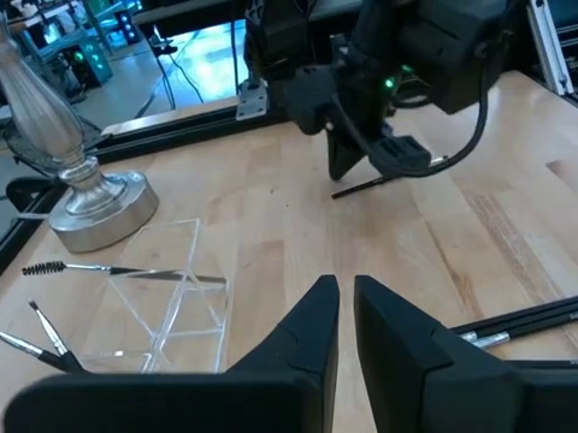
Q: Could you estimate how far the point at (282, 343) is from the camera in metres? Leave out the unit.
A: 0.067
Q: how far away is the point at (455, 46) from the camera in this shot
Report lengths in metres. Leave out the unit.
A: 0.265
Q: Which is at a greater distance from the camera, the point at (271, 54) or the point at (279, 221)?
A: point at (271, 54)
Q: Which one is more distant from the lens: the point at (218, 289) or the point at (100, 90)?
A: point at (100, 90)
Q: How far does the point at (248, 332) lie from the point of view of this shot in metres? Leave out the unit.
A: 0.320
